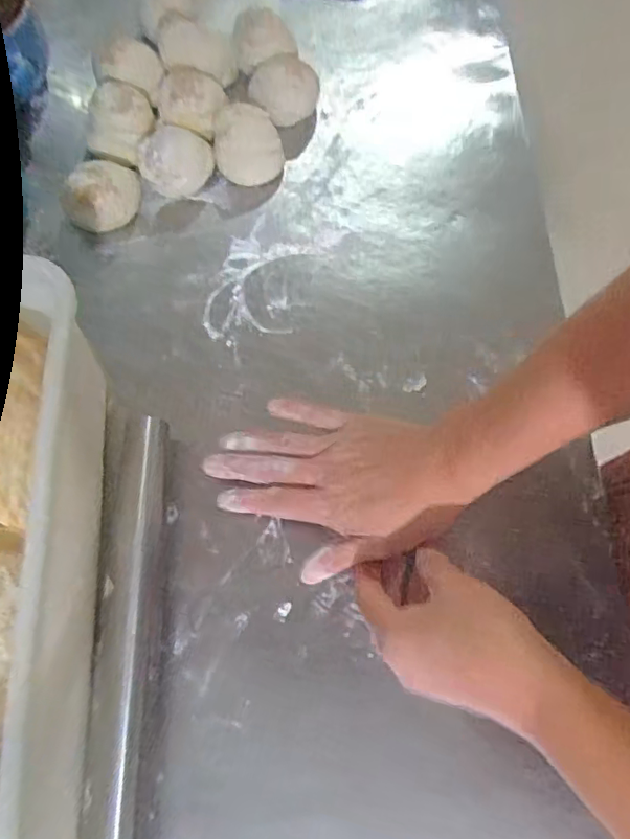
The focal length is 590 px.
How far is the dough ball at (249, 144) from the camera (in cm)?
52.5
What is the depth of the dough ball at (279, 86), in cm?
54.9
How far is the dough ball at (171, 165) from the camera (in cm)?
51.9
